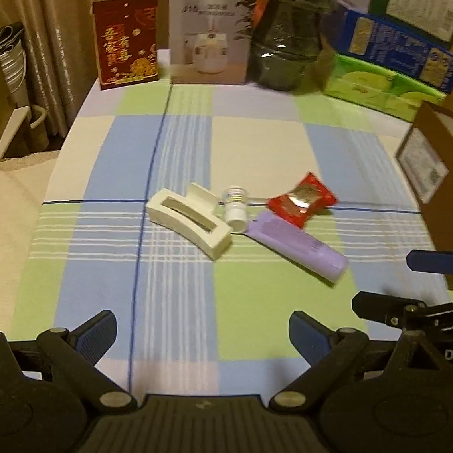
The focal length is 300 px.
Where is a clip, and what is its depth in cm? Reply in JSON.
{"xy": [188, 216], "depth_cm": 29.3}
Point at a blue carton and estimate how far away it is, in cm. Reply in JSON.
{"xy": [367, 37], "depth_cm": 35.9}
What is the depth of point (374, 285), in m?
0.273
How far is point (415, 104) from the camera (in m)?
0.425
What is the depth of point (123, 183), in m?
0.330
